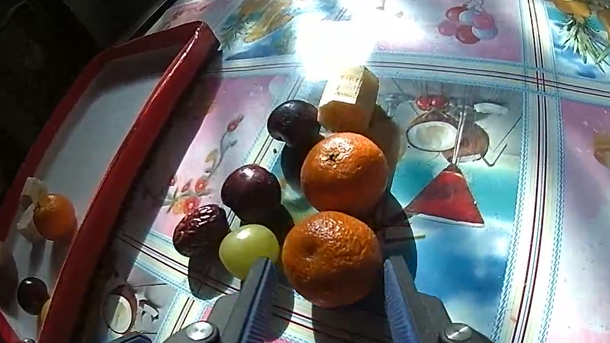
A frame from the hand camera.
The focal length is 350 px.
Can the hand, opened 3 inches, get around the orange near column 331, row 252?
Yes.

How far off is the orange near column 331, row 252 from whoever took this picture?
Approximately 4 inches.

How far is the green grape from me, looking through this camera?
Approximately 6 inches.

